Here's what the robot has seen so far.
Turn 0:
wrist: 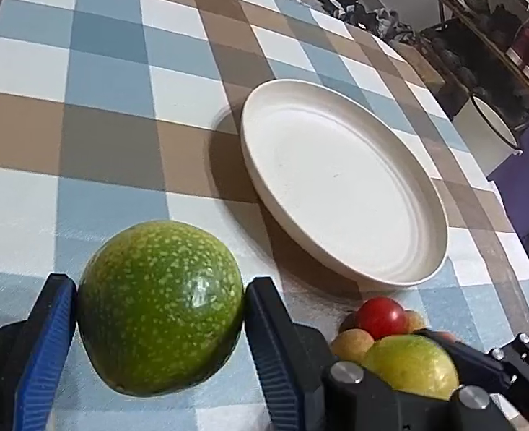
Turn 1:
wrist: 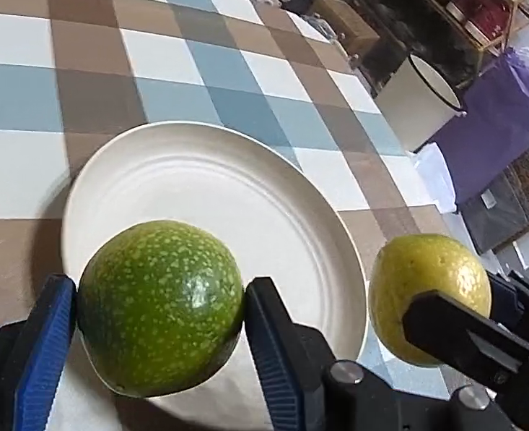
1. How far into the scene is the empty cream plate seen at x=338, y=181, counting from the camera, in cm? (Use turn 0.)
It's about 35.4 centimetres away.
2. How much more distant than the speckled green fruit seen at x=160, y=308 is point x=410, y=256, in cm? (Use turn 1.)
Point x=410, y=256 is 5.5 centimetres farther back.
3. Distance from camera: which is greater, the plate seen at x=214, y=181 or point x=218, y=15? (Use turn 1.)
Point x=218, y=15, it's more distant.
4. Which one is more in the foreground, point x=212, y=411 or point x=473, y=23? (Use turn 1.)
Point x=212, y=411.
